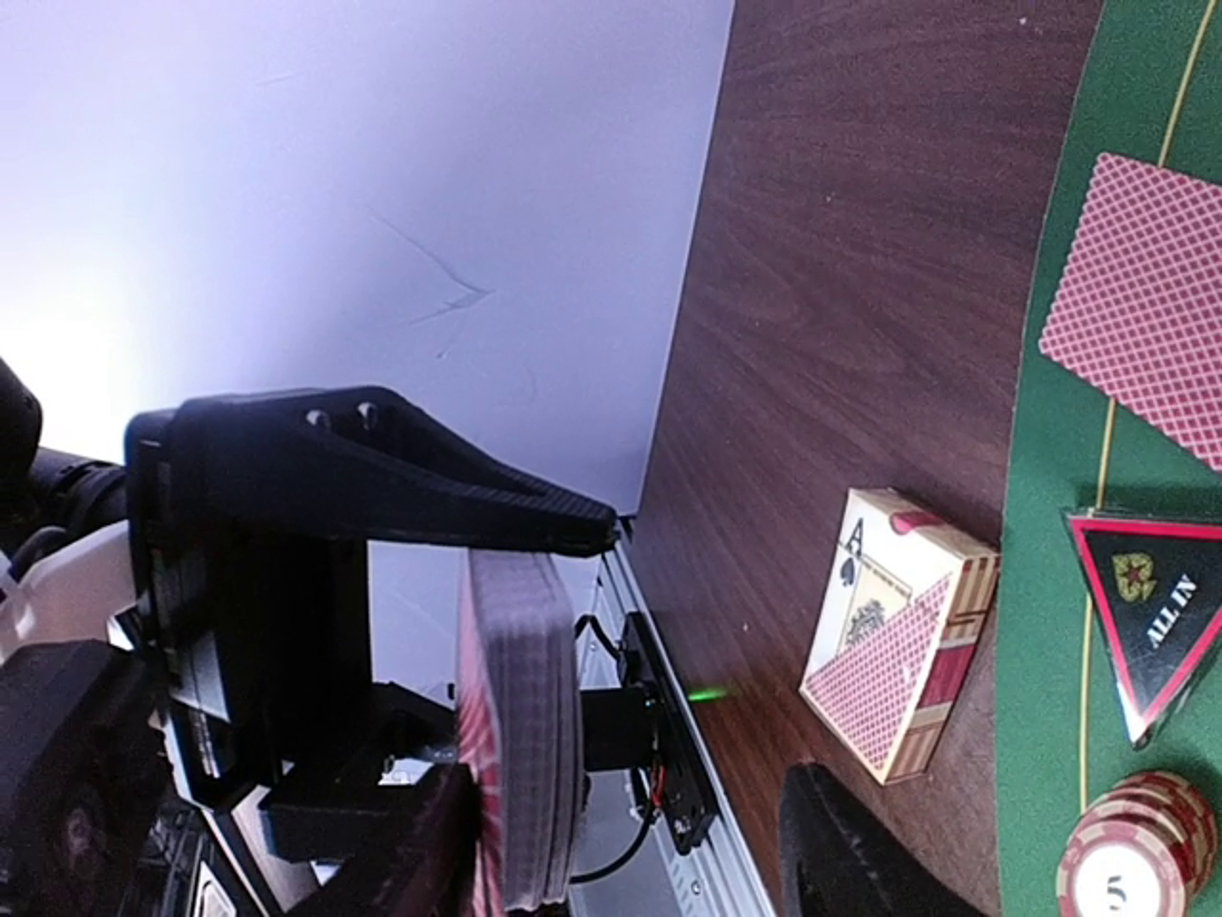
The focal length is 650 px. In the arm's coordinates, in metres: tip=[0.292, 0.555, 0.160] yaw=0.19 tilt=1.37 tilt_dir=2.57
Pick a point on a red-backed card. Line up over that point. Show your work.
Red-backed card: pixel (1135, 323)
Going straight down, the gripper lands at: (631, 800)
Gap right in the image: about 0.027 m
Gap up in the image: about 0.095 m
Image right, in the arm's axes = (cos(yaw), sin(yaw)) = (cos(0.19), sin(0.19)) = (0.982, 0.189)
Image up, in the arm's axes = (-sin(yaw), cos(yaw)) = (-0.189, 0.982)
Move = gap right * image right + gap up * image up = 0.027 * (0.982, 0.189) + 0.095 * (-0.189, 0.982) = (0.009, 0.098) m
New position = tip + move = (0.292, 0.555) + (0.009, 0.098) = (0.301, 0.653) m
Distance to move = sqrt(0.009^2 + 0.098^2) = 0.098 m
Lined up already (within 0.02 m)? 0.098 >= 0.02, so no
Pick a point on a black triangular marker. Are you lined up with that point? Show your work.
Black triangular marker: pixel (1152, 572)
Going straight down, the gripper lands at: (631, 800)
Gap right in the image: about 0.018 m
Gap up in the image: about 0.031 m
Image right, in the arm's axes = (cos(yaw), sin(yaw)) = (cos(0.19), sin(0.19)) = (0.982, 0.189)
Image up, in the arm's axes = (-sin(yaw), cos(yaw)) = (-0.189, 0.982)
Move = gap right * image right + gap up * image up = 0.018 * (0.982, 0.189) + 0.031 * (-0.189, 0.982) = (0.012, 0.034) m
New position = tip + move = (0.292, 0.555) + (0.012, 0.034) = (0.304, 0.589) m
Distance to move = sqrt(0.012^2 + 0.034^2) = 0.036 m
Lined up (within 0.02 m)? 0.036 >= 0.02, so no
